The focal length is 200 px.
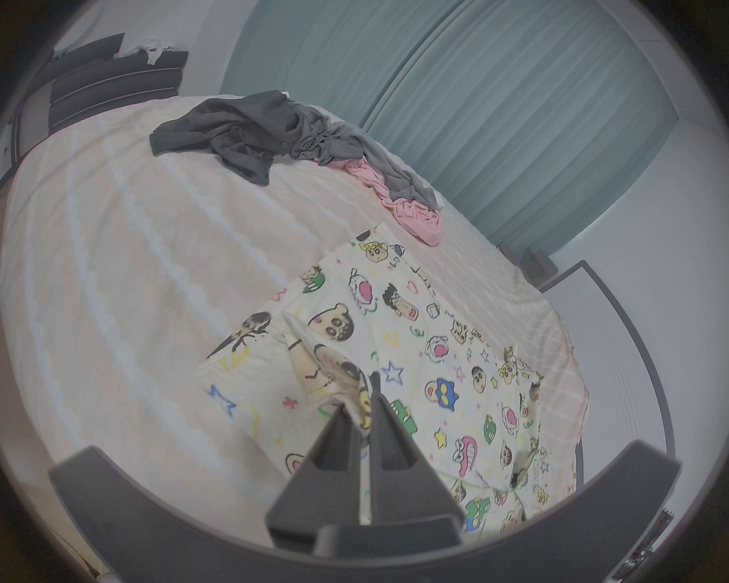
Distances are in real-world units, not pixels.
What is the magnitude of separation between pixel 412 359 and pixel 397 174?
44.1 centimetres

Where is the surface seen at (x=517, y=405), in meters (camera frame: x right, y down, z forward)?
(0.297, 0.220, 0.282)

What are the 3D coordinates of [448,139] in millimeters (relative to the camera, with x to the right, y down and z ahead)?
(561, -998, 1022)

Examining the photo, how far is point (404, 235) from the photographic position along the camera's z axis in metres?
0.416

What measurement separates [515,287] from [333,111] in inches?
63.38

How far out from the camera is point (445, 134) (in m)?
1.010

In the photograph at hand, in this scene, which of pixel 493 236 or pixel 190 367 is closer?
pixel 190 367

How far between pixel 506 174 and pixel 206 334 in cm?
163.6

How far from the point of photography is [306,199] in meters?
0.301

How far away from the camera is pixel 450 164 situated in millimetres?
1126

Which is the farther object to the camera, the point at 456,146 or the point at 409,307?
the point at 456,146

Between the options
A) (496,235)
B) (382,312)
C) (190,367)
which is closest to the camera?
(190,367)

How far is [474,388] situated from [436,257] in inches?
11.71

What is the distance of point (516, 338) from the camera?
0.478 metres

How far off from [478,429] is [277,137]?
0.553 metres

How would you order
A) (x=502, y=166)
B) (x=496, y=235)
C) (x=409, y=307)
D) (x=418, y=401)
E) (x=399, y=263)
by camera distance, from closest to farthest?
(x=418, y=401)
(x=409, y=307)
(x=399, y=263)
(x=502, y=166)
(x=496, y=235)

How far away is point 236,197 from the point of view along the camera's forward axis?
0.221 m

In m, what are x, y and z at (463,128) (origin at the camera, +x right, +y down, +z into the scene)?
(0.642, -1.046, 0.946)

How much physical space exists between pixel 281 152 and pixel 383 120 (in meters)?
1.204

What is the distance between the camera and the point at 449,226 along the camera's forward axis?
698mm

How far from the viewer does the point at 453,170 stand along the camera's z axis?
1.141 m

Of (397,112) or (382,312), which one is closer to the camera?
(382,312)

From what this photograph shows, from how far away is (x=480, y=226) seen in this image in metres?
1.326
